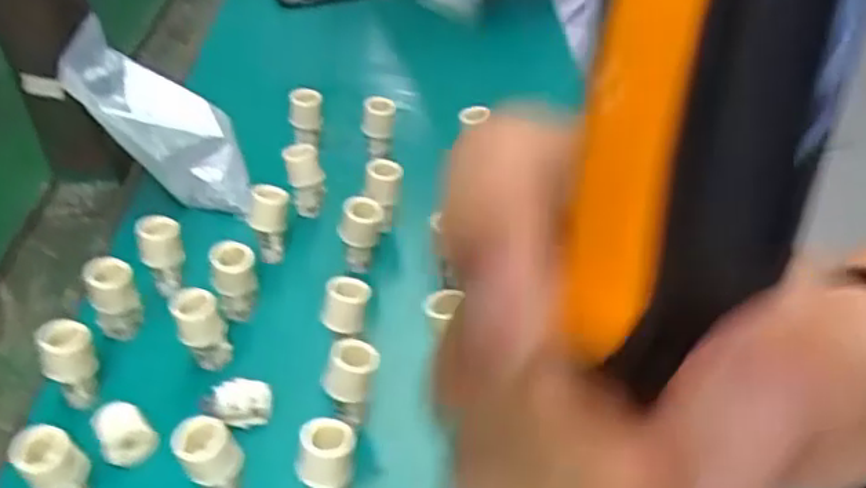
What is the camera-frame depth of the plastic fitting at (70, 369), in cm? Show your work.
Edges: (59, 318), (79, 409)
Actual size across the view ≈ 4.1 cm
Size in the image = √((79 - 59)² + (409 - 318)²) = 93 px
Focal length ≈ 800 px
Distance = focal length · actual size / size in the image = 800 · 4.1 / 93 = 35.3 cm
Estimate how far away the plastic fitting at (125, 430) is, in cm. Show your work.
Edges: (101, 406), (143, 462)
Actual size across the view ≈ 3.0 cm
Size in the image = √((143 - 101)² + (462 - 406)²) = 70 px
Distance = focal length · actual size / size in the image = 800 · 3.0 / 70 = 34.3 cm
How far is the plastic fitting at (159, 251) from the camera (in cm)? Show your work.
Edges: (150, 214), (169, 297)
Actual size across the view ≈ 4.5 cm
Size in the image = √((169 - 150)² + (297 - 214)²) = 85 px
Distance = focal length · actual size / size in the image = 800 · 4.5 / 85 = 42.4 cm
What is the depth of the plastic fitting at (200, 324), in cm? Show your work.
Edges: (184, 287), (218, 369)
Actual size across the view ≈ 4.2 cm
Size in the image = √((218 - 184)² + (369 - 287)²) = 89 px
Distance = focal length · actual size / size in the image = 800 · 4.2 / 89 = 37.8 cm
